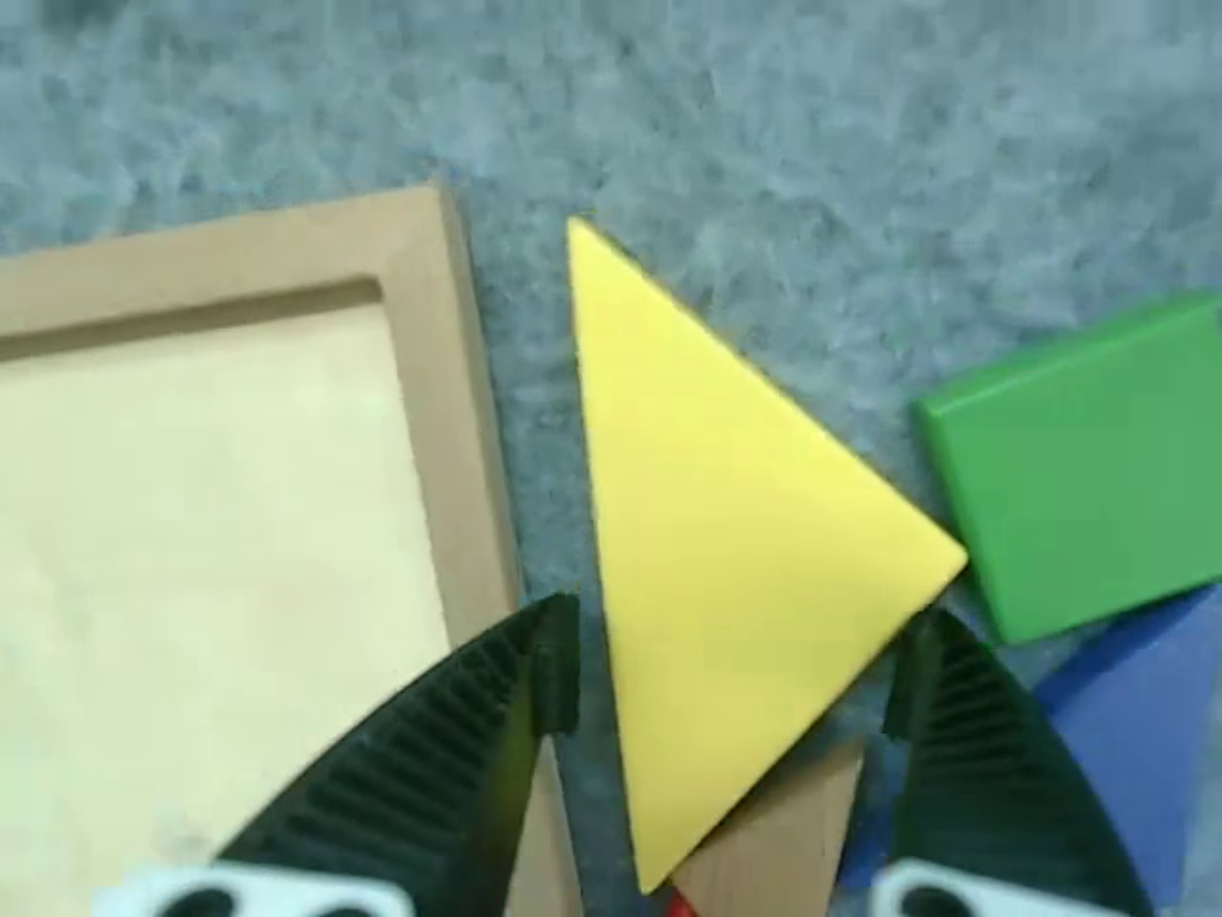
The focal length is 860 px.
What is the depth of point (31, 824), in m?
0.14
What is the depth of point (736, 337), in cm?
11.6
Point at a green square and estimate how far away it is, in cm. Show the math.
Pixel: (1089, 488)
Opposite edges: (1063, 340), (1145, 602)
Span in the image = √((1145 − 1063)² + (602 − 340)²) = 275 px
True span ≈ 3.5 cm
Depth = focal length × true span / span in the image = 860 × 3.5 / 275 = 10.9 cm
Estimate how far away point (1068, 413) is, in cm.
10.5
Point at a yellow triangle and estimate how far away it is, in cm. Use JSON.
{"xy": [736, 554], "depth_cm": 11.4}
